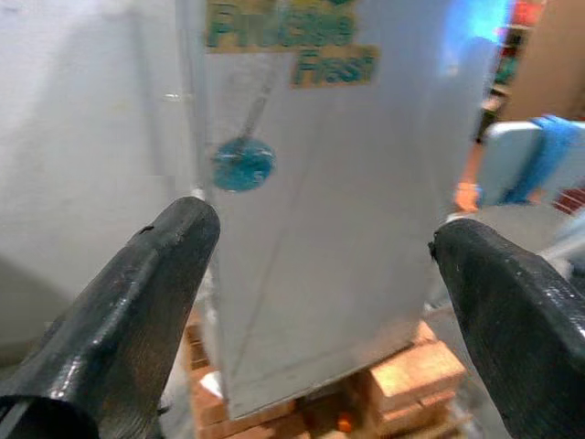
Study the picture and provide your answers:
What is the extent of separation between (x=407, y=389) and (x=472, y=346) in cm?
78.0

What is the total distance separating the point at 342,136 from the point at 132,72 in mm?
523

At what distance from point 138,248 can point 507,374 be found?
7.7 cm

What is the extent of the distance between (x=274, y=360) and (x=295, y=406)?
26.9cm

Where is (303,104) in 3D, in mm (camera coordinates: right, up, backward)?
(11, 117, -391)

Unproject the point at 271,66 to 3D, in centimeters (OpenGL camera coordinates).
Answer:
(-2.0, 14.4, -35.5)

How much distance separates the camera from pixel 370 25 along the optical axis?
0.379 metres

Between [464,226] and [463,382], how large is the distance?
3.493 feet

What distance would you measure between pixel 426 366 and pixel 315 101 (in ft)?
2.209

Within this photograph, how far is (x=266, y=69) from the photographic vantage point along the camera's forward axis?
35.5 cm

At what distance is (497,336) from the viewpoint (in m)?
0.074

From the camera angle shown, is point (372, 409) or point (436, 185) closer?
point (436, 185)

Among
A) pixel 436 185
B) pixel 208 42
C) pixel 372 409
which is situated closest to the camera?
pixel 208 42

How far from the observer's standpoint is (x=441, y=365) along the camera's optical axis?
0.808m

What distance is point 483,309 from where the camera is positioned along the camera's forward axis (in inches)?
3.12

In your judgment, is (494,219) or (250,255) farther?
(494,219)

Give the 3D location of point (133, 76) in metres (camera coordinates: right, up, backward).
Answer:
(-0.323, 0.280, -0.739)

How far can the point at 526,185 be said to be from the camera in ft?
3.215

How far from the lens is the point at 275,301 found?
528 mm

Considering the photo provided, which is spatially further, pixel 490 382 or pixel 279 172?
pixel 279 172

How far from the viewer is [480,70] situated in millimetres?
500

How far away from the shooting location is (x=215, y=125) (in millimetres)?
362

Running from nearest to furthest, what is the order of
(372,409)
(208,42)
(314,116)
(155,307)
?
(155,307), (208,42), (314,116), (372,409)
